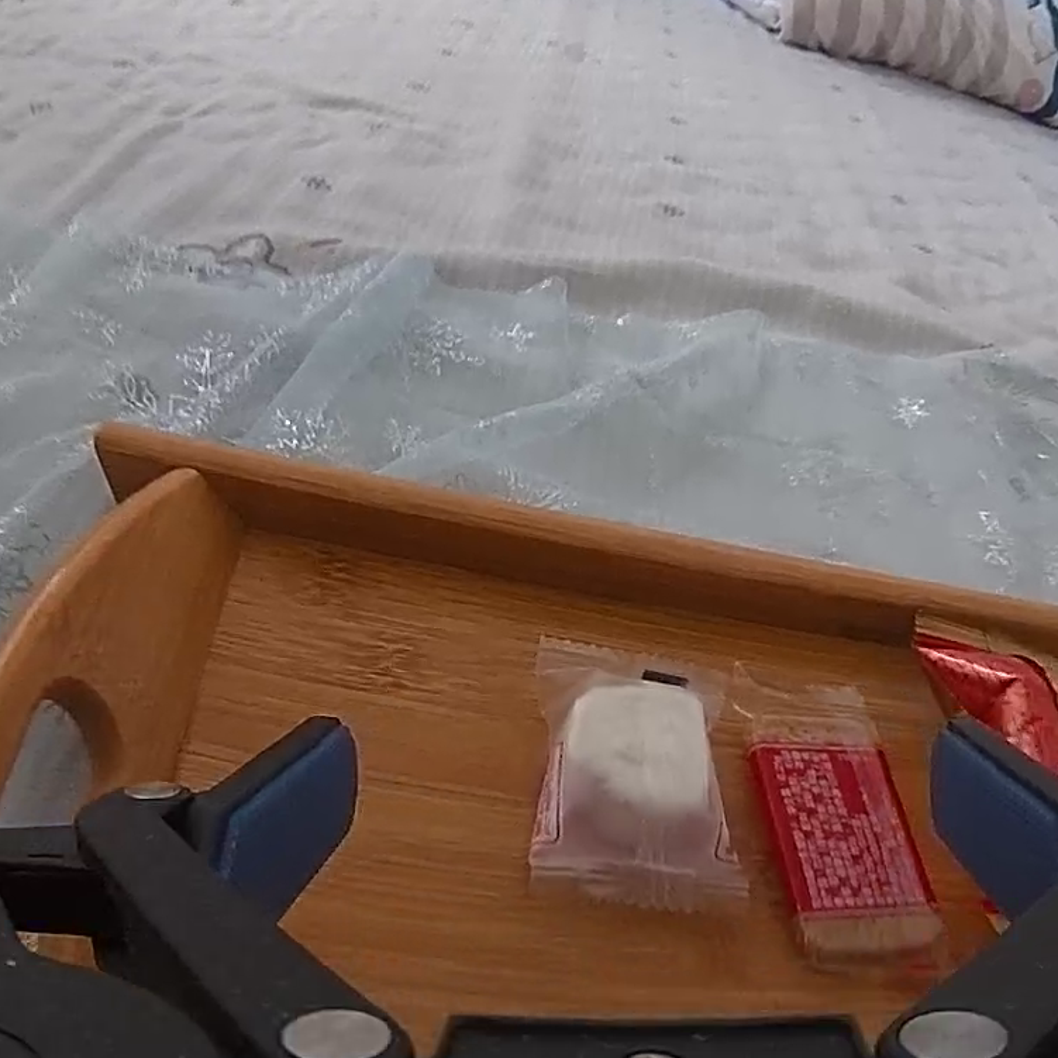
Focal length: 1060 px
If the robot turned its wrist camera as little as possible so that the wooden tray at (247, 590) ended up dead centre, would it turn right or left?
Left
For a person standing where the camera is and facing the same way, which hand, right or left, is farther from the wooden tray at (247, 590)?
Right
